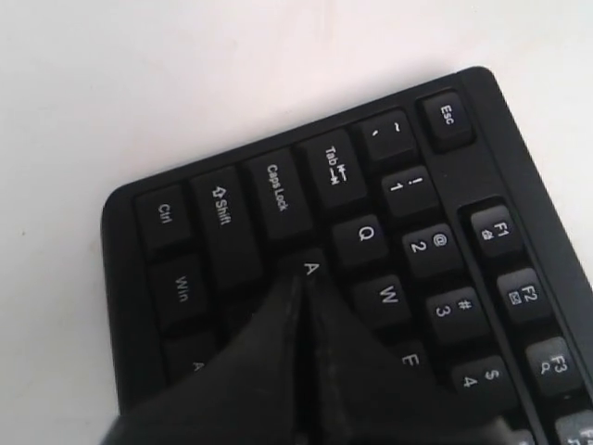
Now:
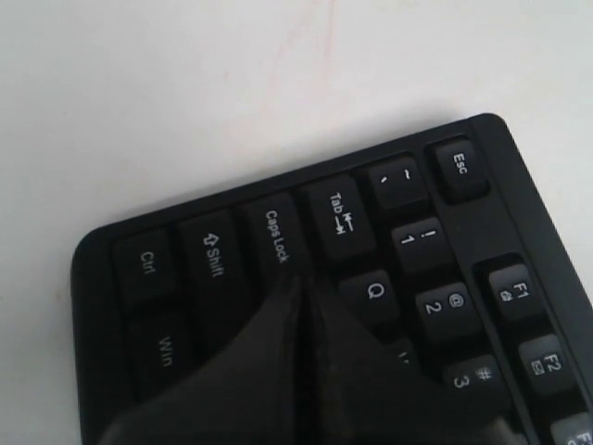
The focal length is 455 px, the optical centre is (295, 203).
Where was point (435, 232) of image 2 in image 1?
[422, 179]
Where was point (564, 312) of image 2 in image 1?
[543, 249]
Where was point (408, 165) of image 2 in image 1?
[398, 118]
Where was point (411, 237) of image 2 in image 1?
[400, 184]
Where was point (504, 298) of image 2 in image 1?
[485, 237]
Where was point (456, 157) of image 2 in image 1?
[443, 108]
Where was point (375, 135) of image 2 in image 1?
[373, 94]
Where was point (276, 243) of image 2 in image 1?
[277, 193]
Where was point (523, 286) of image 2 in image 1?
[504, 225]
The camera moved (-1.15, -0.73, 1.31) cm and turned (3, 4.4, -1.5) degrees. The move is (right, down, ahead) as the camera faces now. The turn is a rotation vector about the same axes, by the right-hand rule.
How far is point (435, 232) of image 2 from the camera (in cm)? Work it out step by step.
Match in image 1: (422, 179)
Lens distortion: small
With the camera's turn undone = (422, 179) rotated by (-3, -4.4, 1.5) degrees = (385, 206)
Disparity in x = 385 − 435 = -50 px
Pixels from centre = 385 − 295 = 90 px
Depth = (focal length × move right − pixels from centre × move ahead) / disparity = (455 × (-1.15) − 90 × 1.31) / (-50) = (-523.25 − 117.9) / (-50) = -641.15 / (-50) = 12.8 cm
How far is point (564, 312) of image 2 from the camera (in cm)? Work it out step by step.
Match in image 1: (543, 249)
Lens distortion: small
With the camera's turn undone = (543, 249) rotated by (-3, -4.4, 1.5) degrees = (499, 277)
Disparity in x = 499 − 564 = -65 px
Pixels from centre = 499 − 295 = 204 px
Depth = (focal length × move right − pixels from centre × move ahead) / disparity = (455 × (-1.15) − 204 × 1.31) / (-65) = (-523.25 − 267.24) / (-65) = -790.49 / (-65) = 12.2 cm
